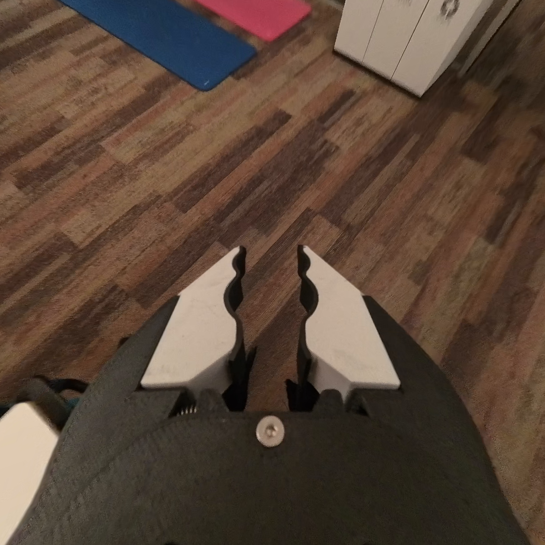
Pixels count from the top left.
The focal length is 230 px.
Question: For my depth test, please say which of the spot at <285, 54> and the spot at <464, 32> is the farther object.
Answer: Of the spot at <285, 54> and the spot at <464, 32>, the one farther from the camera is the spot at <285, 54>.

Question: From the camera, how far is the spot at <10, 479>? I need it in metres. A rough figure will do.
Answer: The picture puts the spot at <10, 479> at a depth of 0.4 meters.

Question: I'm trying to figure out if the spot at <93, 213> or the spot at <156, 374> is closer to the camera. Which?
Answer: Between the spot at <93, 213> and the spot at <156, 374>, the one that comes first in depth is the spot at <156, 374>.

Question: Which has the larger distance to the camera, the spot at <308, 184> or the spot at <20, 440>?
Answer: Of the spot at <308, 184> and the spot at <20, 440>, the one farther from the camera is the spot at <308, 184>.

